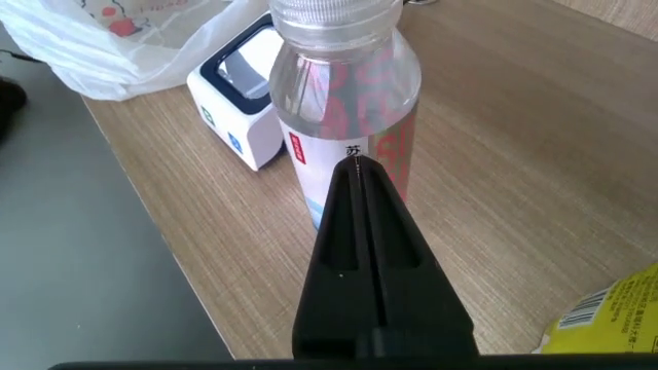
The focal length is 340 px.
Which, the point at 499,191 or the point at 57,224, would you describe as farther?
the point at 57,224

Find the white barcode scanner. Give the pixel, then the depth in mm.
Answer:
[242,103], 259 mm

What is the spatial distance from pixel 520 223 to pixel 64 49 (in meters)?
0.440

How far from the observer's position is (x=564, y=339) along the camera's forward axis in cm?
17.8

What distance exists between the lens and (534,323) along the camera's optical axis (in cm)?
21.2

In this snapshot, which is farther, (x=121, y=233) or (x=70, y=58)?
(x=121, y=233)

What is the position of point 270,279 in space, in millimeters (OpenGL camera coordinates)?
(-41, -69, -246)

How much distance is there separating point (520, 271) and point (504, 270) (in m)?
0.011

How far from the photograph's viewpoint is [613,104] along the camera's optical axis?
0.928 feet

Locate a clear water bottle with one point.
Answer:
[344,113]

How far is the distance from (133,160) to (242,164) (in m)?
0.111

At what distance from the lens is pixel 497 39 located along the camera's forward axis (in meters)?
0.340

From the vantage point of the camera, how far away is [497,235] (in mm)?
241

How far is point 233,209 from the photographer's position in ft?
0.912

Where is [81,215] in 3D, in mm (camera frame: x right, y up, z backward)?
(-832, -101, -1133)

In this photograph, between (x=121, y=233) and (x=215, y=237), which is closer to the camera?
(x=215, y=237)

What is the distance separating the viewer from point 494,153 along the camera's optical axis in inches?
10.79

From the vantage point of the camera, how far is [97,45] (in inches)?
12.14

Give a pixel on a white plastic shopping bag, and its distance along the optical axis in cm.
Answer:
(135, 30), 42.3 cm

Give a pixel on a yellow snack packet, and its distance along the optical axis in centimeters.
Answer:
(607, 307), 16.4 centimeters

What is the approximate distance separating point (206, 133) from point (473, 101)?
0.830 ft
